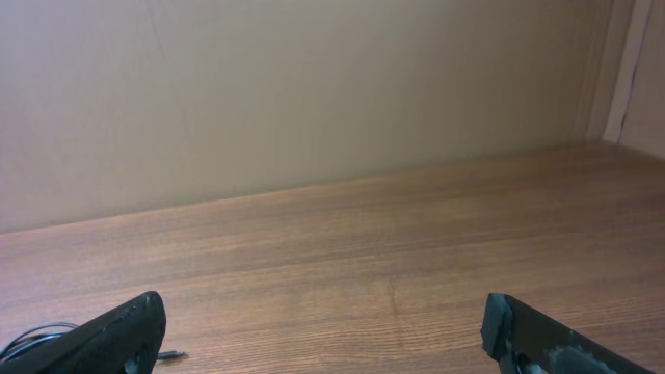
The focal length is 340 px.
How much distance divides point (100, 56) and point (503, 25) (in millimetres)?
660

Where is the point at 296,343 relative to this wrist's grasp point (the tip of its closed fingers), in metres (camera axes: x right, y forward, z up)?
(-0.030, 0.219, -0.113)

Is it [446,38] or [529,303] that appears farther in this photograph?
[446,38]

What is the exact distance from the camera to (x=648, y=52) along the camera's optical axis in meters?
0.544

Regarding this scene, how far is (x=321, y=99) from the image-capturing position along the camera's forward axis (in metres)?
0.587

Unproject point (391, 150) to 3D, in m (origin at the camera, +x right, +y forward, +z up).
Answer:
(0.116, 0.633, 0.067)

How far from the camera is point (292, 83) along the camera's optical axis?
57.4 cm

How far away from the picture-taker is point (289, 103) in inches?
23.11

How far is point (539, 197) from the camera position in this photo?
0.481m

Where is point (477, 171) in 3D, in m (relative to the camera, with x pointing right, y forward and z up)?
(0.258, 0.587, 0.024)

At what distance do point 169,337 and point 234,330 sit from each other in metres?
0.068

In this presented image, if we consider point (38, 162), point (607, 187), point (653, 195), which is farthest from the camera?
point (38, 162)

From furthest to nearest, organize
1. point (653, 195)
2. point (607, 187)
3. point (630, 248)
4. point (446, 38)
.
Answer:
point (446, 38)
point (607, 187)
point (653, 195)
point (630, 248)

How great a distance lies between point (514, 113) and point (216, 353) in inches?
24.06

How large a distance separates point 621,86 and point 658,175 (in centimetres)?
19.2

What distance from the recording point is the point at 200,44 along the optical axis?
1.770 ft

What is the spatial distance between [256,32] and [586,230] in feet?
1.764

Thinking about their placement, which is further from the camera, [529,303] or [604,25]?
[604,25]

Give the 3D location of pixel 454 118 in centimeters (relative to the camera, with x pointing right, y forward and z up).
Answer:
(22.8, 61.4, 12.2)

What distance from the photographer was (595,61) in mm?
584

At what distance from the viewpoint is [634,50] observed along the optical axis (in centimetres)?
56.1

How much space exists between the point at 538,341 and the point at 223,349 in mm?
312

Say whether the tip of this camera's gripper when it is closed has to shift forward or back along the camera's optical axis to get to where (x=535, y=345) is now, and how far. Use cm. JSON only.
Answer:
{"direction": "back", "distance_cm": 2.0}

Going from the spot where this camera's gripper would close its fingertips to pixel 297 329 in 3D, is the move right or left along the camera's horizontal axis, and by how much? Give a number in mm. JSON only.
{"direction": "left", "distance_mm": 31}

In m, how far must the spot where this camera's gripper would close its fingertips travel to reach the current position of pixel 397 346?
0.236

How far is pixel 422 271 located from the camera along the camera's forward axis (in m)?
0.378

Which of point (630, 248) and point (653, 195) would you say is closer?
point (630, 248)
